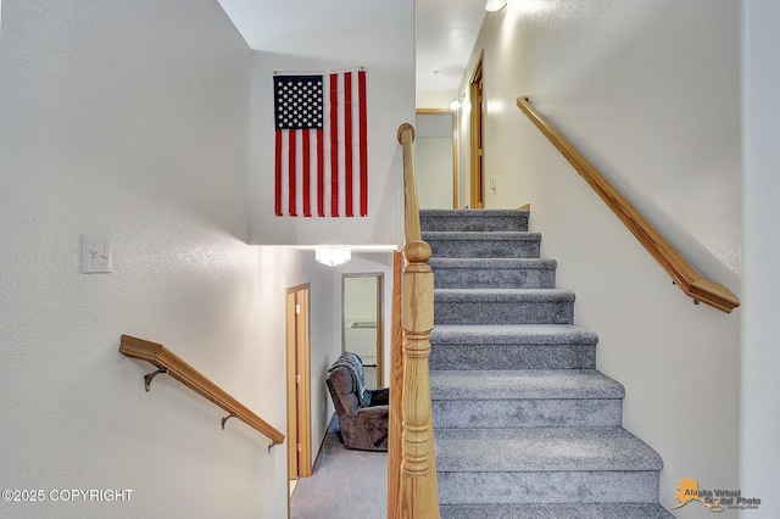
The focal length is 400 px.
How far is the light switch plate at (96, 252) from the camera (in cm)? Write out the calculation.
Edges: (96, 237), (96, 273)
Real size: about 11.2 cm
Apparent size = 273 - 237 = 36 px
Distance from the camera = focal length * real size / apparent size = 400 * 11.2 / 36 = 124.4 cm
